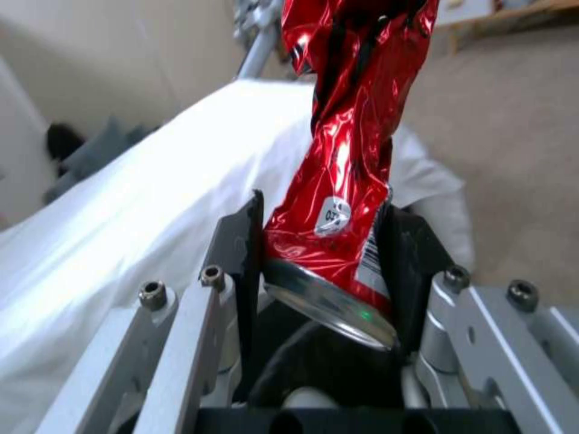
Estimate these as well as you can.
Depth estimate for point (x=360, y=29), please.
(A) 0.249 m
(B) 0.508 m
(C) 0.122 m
(C) 0.122 m

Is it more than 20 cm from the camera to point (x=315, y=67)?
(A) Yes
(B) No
(B) No

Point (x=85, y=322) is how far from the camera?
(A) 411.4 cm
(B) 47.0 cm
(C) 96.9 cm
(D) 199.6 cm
(B) 47.0 cm

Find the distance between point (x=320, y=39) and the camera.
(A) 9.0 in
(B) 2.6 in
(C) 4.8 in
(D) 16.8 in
(C) 4.8 in

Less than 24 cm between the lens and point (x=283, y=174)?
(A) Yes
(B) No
(B) No

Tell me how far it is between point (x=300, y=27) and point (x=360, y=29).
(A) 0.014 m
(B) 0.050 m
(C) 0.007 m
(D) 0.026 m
(D) 0.026 m

